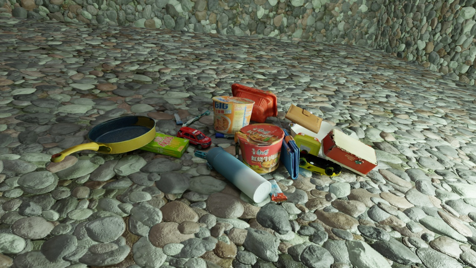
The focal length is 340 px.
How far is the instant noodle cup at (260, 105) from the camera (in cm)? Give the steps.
Opposite edges: (232, 95), (277, 107)
Physical span parallel to the image plane ≈ 17.9 cm
Apparent span = √((277 - 232)² + (107 - 95)²) = 47 px
Depth = focal length × physical span / apparent span = 340 × 17.9 / 47 = 129.5 cm
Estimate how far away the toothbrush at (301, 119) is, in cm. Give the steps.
Opposite edges: (286, 113), (314, 126)
Physical span parallel to the image plane ≈ 11.9 cm
Apparent span = √((314 - 286)² + (126 - 113)²) = 31 px
Depth = focal length × physical span / apparent span = 340 × 11.9 / 31 = 130.5 cm
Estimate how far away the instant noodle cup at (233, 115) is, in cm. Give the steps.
Opposite edges: (212, 103), (254, 103)
Physical span parallel to the image plane ≈ 14.7 cm
Apparent span = 254 - 212 = 42 px
Depth = focal length × physical span / apparent span = 340 × 14.7 / 42 = 119.0 cm
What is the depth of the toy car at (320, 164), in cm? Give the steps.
Opposite edges: (299, 157), (339, 174)
Physical span parallel to the image plane ≈ 13.6 cm
Apparent span = √((339 - 299)² + (174 - 157)²) = 43 px
Depth = focal length × physical span / apparent span = 340 × 13.6 / 43 = 107.5 cm
